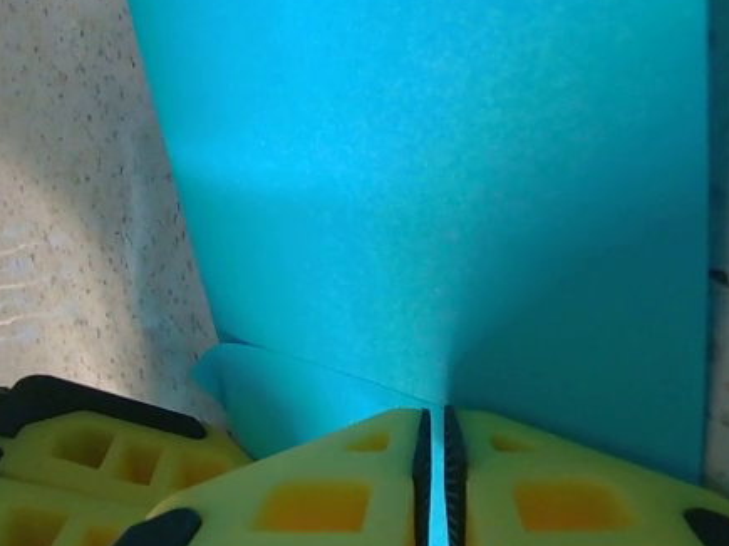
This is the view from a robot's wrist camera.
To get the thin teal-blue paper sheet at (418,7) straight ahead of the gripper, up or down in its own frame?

up

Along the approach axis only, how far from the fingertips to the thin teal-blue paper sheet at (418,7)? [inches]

0.5 inches

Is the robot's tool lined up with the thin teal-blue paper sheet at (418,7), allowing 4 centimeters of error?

nope

